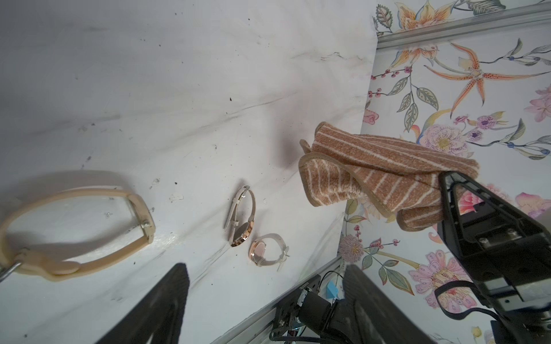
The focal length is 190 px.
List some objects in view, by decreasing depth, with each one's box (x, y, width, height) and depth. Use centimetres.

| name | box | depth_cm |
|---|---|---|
| wristwatch | [249, 233, 41, 38] | 28.2 |
| wristwatch | [224, 185, 32, 62] | 23.8 |

